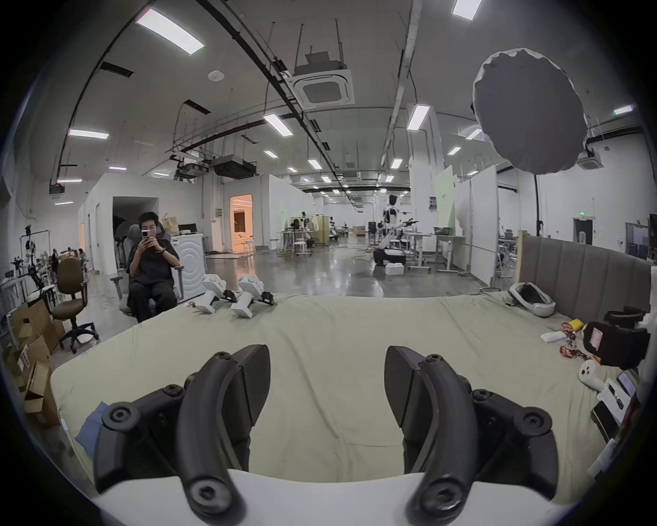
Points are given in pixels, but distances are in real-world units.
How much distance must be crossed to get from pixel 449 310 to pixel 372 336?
16.54 inches

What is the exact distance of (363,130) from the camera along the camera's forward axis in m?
5.729

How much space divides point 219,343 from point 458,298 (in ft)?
3.625

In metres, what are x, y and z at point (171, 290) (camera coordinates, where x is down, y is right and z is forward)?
(0.188, -1.113, 1.084)

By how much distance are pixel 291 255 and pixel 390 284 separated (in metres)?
3.565

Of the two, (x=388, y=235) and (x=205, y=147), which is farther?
(x=205, y=147)

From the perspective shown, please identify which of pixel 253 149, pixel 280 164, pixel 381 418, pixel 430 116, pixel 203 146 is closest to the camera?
pixel 381 418

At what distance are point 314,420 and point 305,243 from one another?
5524 millimetres

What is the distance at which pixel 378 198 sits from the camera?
667.6cm

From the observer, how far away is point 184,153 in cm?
456.5

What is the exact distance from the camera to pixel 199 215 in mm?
6359

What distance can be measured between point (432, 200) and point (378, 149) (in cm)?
312.0

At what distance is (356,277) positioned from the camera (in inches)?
134.14

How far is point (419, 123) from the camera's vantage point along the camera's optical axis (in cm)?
358.3

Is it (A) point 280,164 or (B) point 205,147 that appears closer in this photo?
(B) point 205,147

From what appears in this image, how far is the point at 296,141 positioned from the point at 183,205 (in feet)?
15.731

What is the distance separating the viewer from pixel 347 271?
12.780ft

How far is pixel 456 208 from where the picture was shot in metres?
3.451

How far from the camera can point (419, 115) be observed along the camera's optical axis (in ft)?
10.525

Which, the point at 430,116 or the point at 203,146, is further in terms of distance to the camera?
the point at 203,146

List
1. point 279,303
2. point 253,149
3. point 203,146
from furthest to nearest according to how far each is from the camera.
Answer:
1. point 253,149
2. point 203,146
3. point 279,303

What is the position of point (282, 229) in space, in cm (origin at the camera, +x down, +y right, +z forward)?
(-133.1, -177.3, 722.2)

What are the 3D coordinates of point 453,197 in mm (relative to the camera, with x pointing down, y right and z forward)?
(-1298, 2454, 3159)
